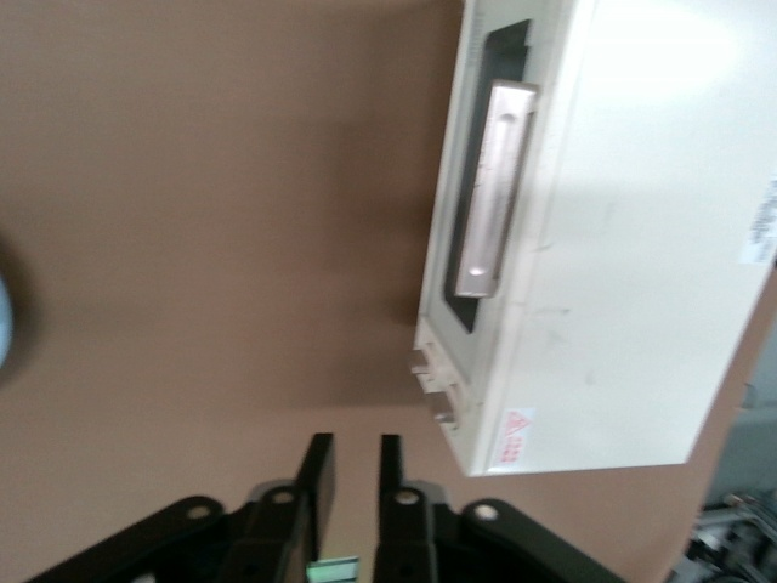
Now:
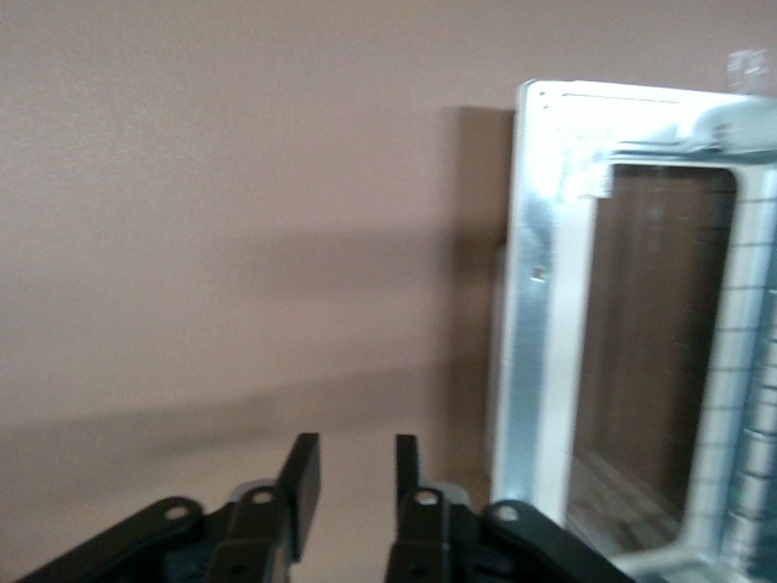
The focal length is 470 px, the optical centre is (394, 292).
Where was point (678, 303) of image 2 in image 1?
[420, 131]
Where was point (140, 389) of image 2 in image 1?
[60, 124]
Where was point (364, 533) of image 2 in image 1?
[200, 244]
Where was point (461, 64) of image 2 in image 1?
out of view
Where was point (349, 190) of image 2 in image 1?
[185, 19]
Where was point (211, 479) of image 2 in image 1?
[104, 188]
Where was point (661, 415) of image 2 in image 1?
[408, 209]
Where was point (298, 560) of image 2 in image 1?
on the gripper
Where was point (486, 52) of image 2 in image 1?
out of view
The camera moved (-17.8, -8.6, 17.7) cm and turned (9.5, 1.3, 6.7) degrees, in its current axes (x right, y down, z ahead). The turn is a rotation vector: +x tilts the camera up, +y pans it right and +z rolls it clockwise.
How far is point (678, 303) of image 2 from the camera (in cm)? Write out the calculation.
In image 1: (420, 131)
Lens distortion: small
Without the rotation = (420, 131) rotated by (-9.5, -1.3, -6.7) degrees = (395, 213)
Parallax in x = 395 - 678 = -283 px
Pixels from centre = 395 - 394 = 1 px
Depth = (focal length * move right - pixels from centre * move ahead) / parallax = (470 * (-17.8) - 1 * 17.7) / (-283) = (-8366 - 17.7) / (-283) = -8383.7 / (-283) = 29.6 cm
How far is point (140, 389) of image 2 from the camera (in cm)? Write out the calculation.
In image 1: (60, 124)
Lens distortion: small
Without the rotation = (60, 124) rotated by (-9.5, -1.3, -6.7) degrees = (44, 245)
Parallax in y = 245 - 389 = -144 px
Pixels from centre = 245 - 292 = -47 px
Depth = (focal length * move down - pixels from centre * move ahead) / parallax = (470 * (-8.6) - (-47) * 17.7) / (-144) = (-4042 - (-831.9)) / (-144) = -3210.1 / (-144) = 22.3 cm
